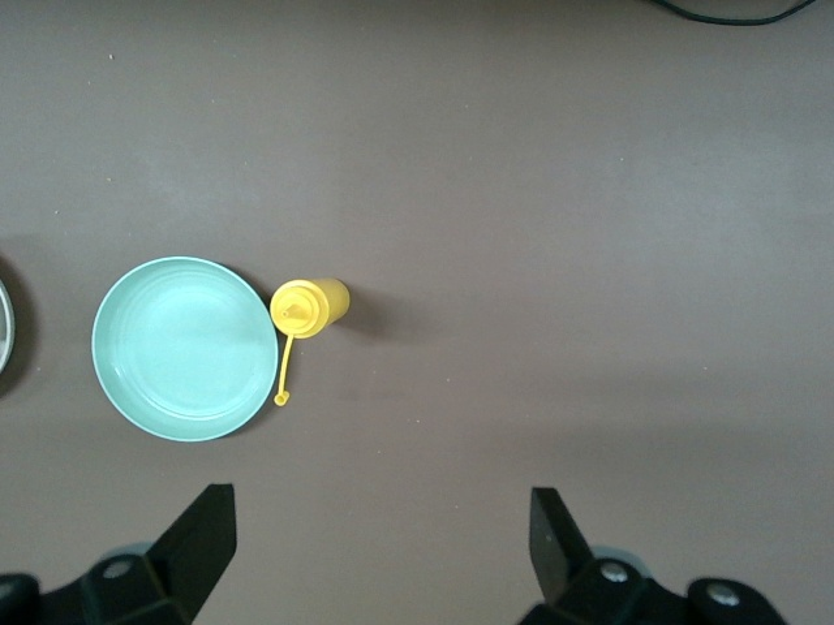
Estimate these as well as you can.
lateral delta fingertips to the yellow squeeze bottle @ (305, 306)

7.7cm to the left or so.

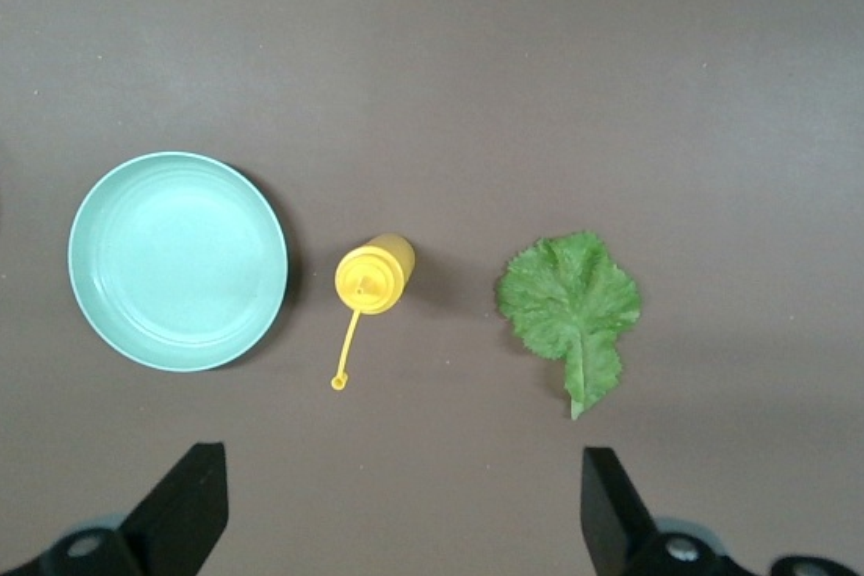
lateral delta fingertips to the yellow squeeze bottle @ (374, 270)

3.7cm to the left or so.

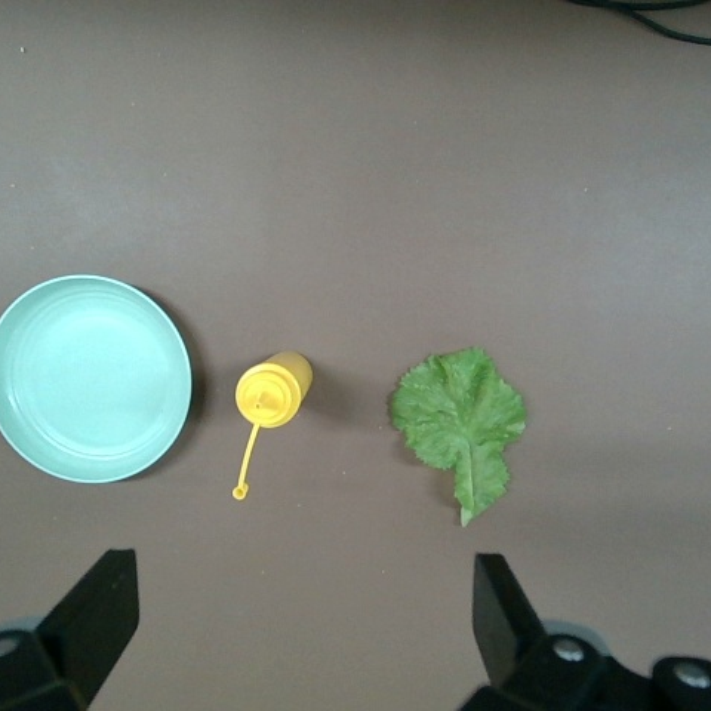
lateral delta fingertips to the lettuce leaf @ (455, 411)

11.7cm to the right or so.

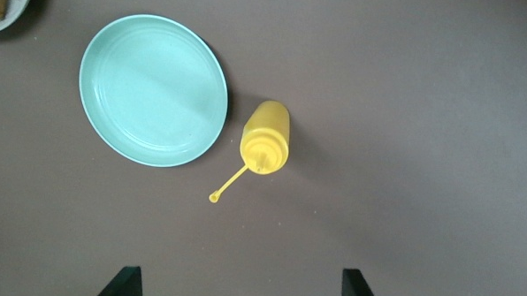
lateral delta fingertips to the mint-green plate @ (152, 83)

14.1cm to the left or so.

